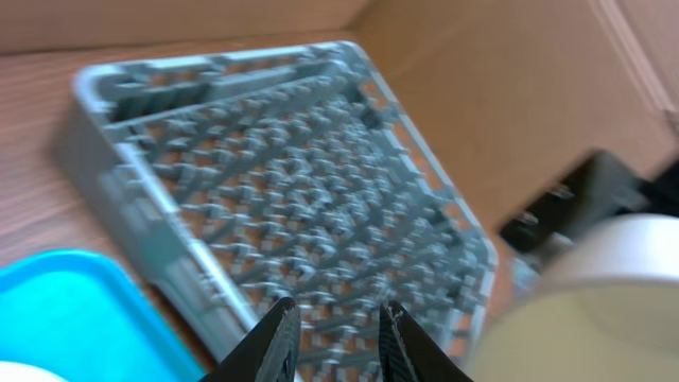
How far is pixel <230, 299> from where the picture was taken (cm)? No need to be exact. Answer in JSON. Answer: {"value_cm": 27}
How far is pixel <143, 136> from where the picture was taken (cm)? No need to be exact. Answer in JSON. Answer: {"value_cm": 36}
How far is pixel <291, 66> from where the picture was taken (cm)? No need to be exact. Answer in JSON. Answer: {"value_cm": 52}
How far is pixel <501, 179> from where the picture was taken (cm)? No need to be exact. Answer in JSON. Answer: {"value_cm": 85}
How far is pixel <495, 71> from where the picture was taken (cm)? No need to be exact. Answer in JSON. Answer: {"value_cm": 77}
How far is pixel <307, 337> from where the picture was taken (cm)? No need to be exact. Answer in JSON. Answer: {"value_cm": 40}
